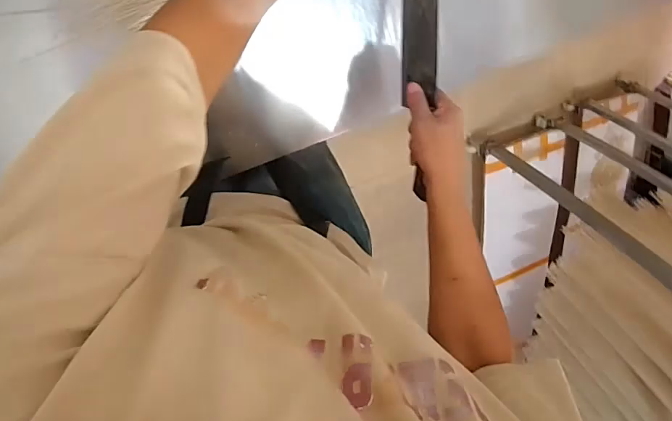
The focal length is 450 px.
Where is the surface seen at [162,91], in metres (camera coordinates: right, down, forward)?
(-0.111, -0.074, 0.262)

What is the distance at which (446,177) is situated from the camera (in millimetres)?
494

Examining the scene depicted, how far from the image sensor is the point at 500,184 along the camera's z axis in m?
1.657

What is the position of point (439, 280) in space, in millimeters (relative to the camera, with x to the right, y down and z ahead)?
(116, 80, 490)

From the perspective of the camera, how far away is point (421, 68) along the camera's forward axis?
53.9cm

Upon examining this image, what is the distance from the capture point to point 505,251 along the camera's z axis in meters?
1.853

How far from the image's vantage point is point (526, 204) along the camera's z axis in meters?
1.670

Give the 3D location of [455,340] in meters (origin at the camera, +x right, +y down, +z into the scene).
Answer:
(0.129, 0.145, 0.463)

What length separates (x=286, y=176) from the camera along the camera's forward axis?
0.729m

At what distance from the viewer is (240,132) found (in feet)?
2.052

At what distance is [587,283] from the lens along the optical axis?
1.384m

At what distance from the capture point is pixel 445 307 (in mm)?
477

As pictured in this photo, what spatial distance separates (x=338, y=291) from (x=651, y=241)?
1160 mm
